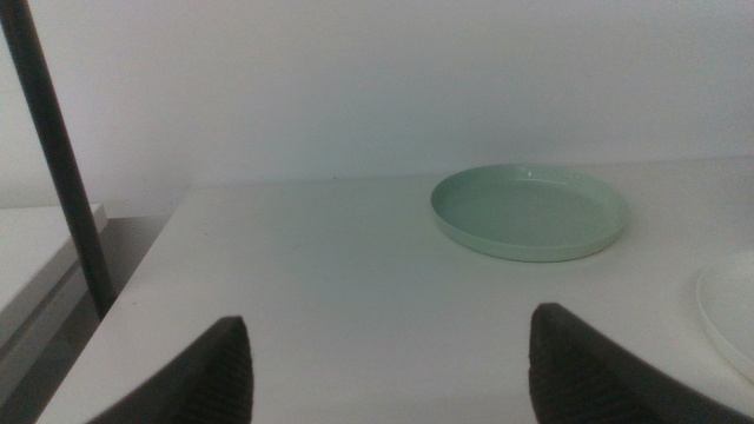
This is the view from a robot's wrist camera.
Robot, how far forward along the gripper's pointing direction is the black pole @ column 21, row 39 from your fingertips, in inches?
approx. 10.4 inches
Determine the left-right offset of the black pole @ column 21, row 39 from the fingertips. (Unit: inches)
left by 9.3 inches
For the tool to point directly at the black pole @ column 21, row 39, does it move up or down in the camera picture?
up
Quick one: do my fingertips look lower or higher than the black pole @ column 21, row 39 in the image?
lower
